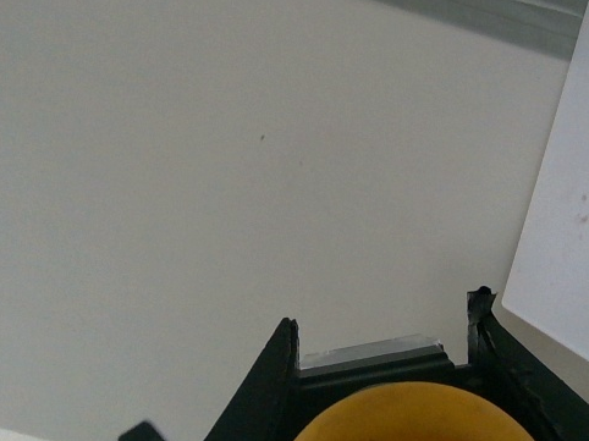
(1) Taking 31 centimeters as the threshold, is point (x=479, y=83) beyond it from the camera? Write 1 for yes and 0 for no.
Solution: 1
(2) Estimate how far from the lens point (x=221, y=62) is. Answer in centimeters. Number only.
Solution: 69.4
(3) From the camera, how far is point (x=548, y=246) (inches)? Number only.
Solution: 24.6
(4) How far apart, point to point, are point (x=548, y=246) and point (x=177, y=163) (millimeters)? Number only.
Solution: 520
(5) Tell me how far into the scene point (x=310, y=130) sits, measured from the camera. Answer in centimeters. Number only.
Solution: 69.7
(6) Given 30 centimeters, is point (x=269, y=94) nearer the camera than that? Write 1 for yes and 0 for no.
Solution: 0
